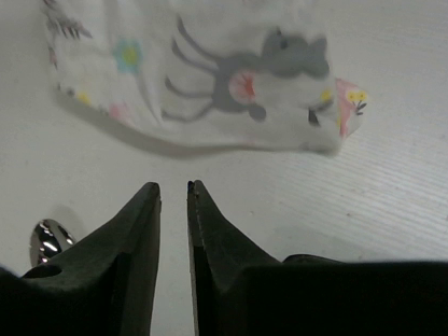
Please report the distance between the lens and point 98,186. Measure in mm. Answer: around 328 mm
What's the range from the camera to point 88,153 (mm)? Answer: around 336 mm
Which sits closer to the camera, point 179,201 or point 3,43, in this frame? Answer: point 179,201
